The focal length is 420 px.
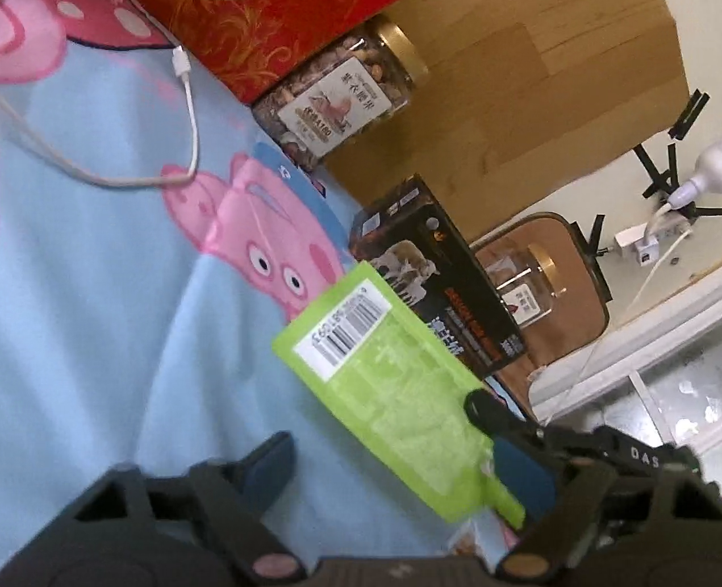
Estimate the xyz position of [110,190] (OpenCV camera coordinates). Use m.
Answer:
(-0.103, -0.044, 0.148)

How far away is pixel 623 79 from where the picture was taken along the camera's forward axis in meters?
0.457

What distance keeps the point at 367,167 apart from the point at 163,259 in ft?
1.382

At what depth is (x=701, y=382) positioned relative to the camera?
2.115 feet

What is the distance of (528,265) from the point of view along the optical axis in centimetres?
56.2

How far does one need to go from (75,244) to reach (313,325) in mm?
100

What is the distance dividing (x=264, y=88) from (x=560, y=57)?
14.80 inches

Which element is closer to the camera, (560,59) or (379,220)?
(379,220)

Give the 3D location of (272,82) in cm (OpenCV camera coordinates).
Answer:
(-8.2, -19.1, 34.3)

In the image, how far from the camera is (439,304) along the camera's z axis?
39.0 centimetres

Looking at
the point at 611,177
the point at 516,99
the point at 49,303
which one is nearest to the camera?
the point at 49,303

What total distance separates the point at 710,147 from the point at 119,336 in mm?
735

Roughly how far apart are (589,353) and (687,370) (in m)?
0.230

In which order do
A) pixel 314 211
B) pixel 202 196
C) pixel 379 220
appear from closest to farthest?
pixel 202 196, pixel 314 211, pixel 379 220

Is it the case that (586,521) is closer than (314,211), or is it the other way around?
(586,521)

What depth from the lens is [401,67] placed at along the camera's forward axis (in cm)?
35.3

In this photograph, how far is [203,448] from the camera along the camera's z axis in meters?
0.127

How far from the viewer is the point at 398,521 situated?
7.68 inches

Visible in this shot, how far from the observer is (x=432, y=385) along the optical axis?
0.178m

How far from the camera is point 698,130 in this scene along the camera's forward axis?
19.92 inches

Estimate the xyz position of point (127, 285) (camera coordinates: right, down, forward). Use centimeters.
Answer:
(-8.4, -0.5, 13.5)

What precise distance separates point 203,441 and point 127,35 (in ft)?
0.872

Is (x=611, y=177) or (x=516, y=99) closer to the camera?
(x=516, y=99)
